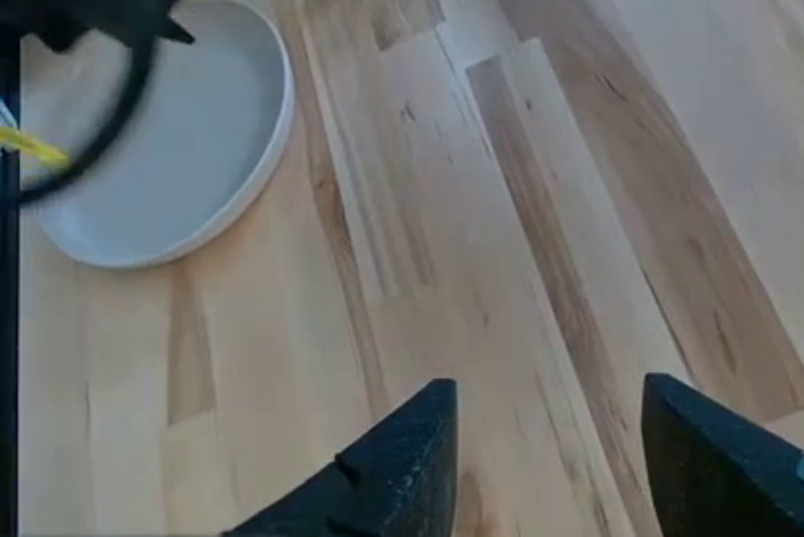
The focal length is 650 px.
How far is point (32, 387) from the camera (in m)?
0.380
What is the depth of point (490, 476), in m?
0.283
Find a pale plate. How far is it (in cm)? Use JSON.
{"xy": [177, 181], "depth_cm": 39.8}
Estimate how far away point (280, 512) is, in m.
0.063
